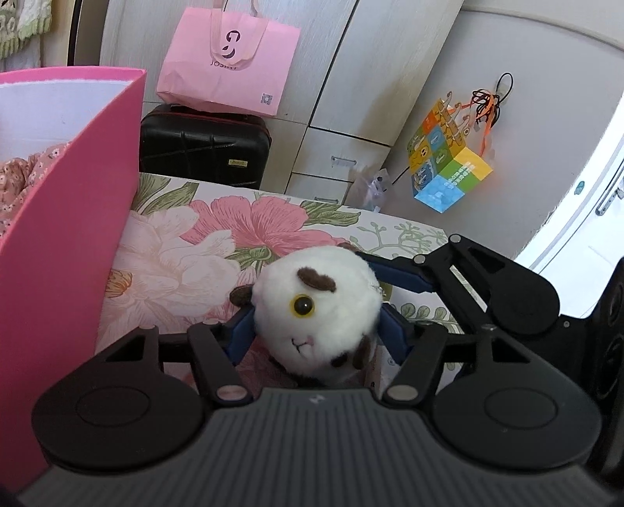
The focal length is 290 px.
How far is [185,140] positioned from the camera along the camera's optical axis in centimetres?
61.2

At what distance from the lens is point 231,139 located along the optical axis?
0.654 meters

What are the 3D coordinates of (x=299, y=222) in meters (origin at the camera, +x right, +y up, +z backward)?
(-0.015, 0.017, -0.278)

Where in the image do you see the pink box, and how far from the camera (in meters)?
[74,218], 0.096 meters

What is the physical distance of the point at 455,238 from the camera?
163 millimetres

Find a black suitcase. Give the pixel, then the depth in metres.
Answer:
(203,144), 0.631 metres

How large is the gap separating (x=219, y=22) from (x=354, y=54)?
1.367ft

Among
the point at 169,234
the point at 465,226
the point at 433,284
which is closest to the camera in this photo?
the point at 433,284

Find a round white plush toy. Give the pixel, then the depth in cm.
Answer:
(316, 316), 12.6 cm

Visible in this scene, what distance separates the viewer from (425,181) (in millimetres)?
685

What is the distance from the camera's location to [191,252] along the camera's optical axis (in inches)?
8.11

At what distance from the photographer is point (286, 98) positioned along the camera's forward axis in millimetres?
820

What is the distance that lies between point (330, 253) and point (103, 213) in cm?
13.5

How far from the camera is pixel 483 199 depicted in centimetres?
63.6

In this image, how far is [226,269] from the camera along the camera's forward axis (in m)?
0.208

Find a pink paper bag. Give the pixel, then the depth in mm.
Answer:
(230, 59), 590 mm

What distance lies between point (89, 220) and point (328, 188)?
3.415ft

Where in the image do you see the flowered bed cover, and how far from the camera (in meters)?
[187, 250], 0.206 meters

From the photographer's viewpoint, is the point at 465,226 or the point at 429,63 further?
the point at 429,63

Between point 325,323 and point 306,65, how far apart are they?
0.841 meters

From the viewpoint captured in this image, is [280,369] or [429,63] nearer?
[280,369]

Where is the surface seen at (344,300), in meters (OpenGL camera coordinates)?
(0.014, -0.027, -0.130)
